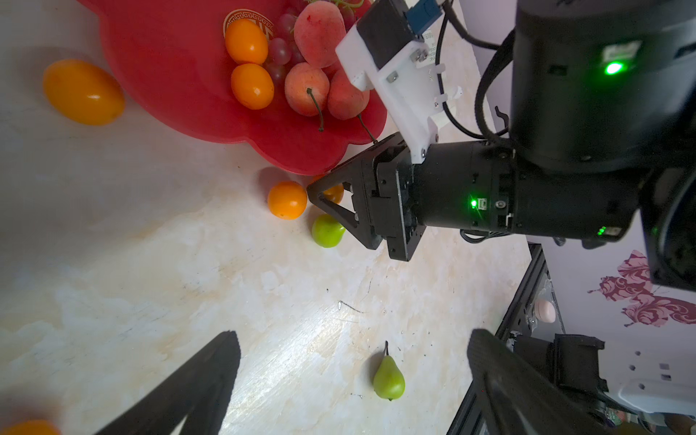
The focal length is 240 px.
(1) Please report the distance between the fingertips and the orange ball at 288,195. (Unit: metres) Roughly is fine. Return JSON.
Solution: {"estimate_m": 0.13}
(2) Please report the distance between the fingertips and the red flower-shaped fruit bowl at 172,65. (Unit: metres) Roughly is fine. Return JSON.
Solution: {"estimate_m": 0.20}
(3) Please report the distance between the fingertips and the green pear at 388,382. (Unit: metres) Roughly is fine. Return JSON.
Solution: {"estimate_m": 0.19}
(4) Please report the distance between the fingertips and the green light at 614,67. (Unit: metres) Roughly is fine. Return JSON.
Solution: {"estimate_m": 0.13}
